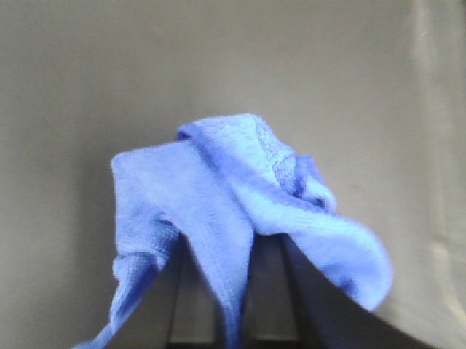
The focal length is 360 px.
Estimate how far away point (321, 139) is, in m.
0.159
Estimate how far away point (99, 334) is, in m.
0.140
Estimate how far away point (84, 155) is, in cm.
15.1
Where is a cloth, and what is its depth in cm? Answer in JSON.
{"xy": [218, 203], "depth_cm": 10.8}
